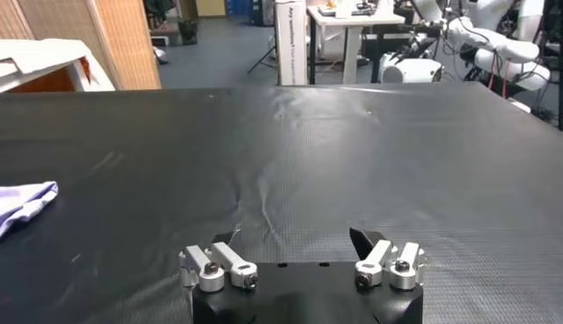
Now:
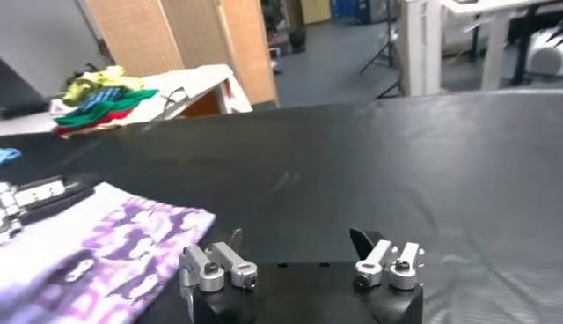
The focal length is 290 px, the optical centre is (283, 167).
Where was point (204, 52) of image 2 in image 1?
[64, 26]
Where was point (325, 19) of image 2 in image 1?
[219, 15]
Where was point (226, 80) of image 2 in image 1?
[83, 59]
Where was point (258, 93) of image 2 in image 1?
[137, 82]
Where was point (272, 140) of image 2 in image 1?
[106, 121]
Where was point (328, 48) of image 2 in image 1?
[220, 44]
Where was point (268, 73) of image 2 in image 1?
[150, 61]
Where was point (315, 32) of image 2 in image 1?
[208, 26]
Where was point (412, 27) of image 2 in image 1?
[281, 29]
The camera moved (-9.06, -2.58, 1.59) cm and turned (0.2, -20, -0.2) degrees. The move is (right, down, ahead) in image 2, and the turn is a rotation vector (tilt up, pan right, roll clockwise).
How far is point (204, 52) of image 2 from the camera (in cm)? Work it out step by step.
Same point in image 1: (64, 26)
Lens distortion: small
Without the rotation = (64, 26) rotated by (-0.2, 20, 0.2) degrees = (195, 50)
Parallax in x = 195 - 204 = -9 px, too small to triangulate
Depth: about 224.8 cm
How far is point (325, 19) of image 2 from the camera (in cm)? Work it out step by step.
Same point in image 1: (219, 15)
Lens distortion: small
Without the rotation = (219, 15) rotated by (-0.2, 20, 0.2) degrees = (322, 18)
Parallax in x = 322 - 325 = -3 px, too small to triangulate
Depth: about 713.6 cm
